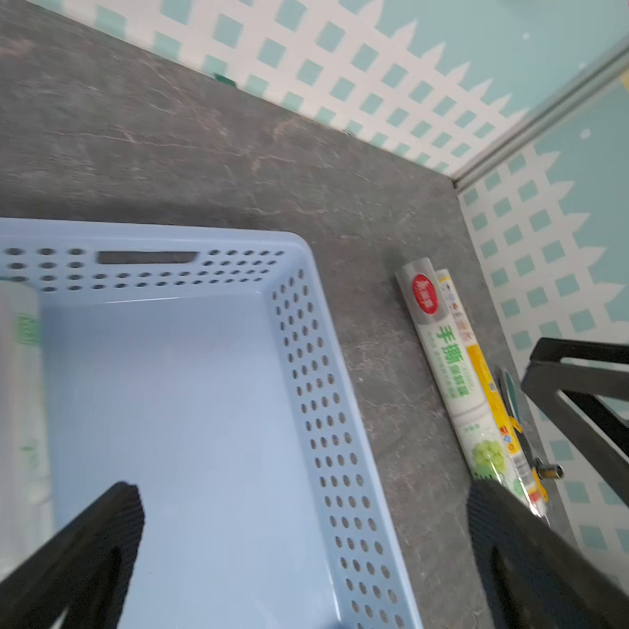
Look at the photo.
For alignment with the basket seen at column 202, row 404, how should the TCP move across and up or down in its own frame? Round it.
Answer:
0.08 m to the left / 0.11 m down
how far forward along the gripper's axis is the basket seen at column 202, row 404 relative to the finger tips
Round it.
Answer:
0.16 m
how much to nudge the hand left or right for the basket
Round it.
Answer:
0.08 m to the left
